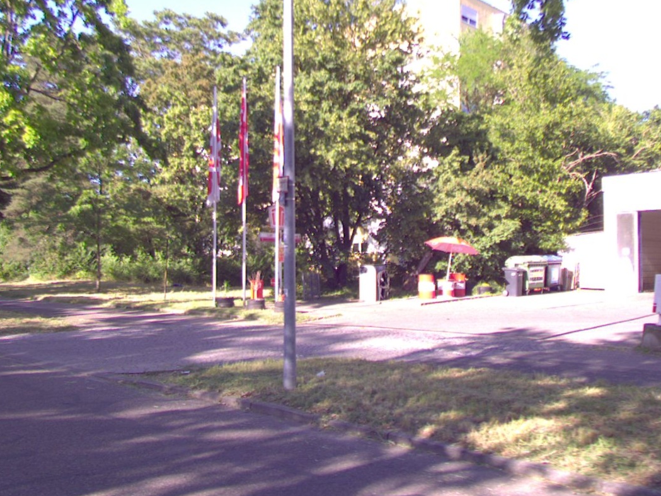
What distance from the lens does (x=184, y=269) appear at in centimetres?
4788

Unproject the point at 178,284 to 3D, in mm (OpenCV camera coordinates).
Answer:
(-9840, 2312, 41117)

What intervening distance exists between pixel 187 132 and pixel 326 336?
110ft

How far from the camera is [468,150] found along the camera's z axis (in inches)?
1199

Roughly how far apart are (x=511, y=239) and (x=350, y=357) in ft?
53.5

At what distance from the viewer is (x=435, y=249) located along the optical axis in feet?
74.7

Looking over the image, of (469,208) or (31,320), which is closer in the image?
(31,320)

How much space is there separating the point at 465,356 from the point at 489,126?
2429 cm

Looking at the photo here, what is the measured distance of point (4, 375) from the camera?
33.9 feet

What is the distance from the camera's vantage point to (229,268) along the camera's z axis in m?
41.4

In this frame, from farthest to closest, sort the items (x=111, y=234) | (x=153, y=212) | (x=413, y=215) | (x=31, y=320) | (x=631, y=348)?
(x=153, y=212) → (x=111, y=234) → (x=413, y=215) → (x=31, y=320) → (x=631, y=348)

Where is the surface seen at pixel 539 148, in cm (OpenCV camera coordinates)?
(916, -424, 2730)

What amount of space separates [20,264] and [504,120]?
3285cm

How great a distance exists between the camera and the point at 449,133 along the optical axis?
2812 centimetres

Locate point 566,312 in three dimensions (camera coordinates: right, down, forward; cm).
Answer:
(675, 179, 1782)

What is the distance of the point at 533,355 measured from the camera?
10327 mm

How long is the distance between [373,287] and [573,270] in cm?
927

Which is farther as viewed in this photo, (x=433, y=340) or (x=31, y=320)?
(x=31, y=320)

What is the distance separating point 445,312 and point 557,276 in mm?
7594

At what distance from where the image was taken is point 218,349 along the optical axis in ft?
41.5

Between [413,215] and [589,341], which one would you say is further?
[413,215]

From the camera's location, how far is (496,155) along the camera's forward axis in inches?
1231

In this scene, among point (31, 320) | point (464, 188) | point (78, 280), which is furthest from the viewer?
point (78, 280)
